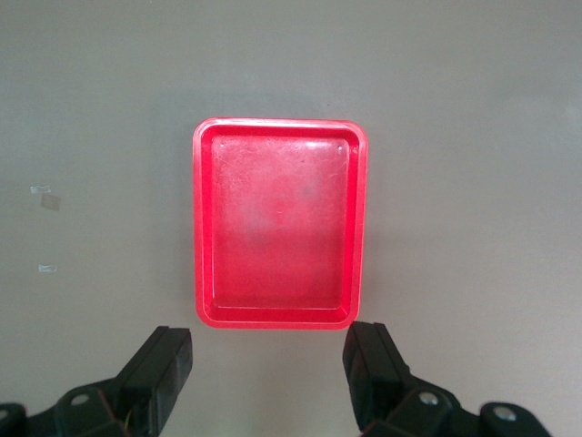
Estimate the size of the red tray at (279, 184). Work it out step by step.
True size ≈ 33.1 cm
Edges: (277, 328), (280, 120)
Size in the image = √((280 − 277)² + (328 − 120)²) = 208 px
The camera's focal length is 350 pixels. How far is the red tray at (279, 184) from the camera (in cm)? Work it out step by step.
Distance from the camera = focal length × true size / size in the image = 350 × 33.1 / 208 = 55.7 cm
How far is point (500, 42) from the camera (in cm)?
54.2
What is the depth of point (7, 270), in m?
0.58
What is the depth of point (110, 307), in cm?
59.7
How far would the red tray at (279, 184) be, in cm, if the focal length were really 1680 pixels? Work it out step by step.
Distance from the camera = focal length × true size / size in the image = 1680 × 33.1 / 208 = 267.3 cm
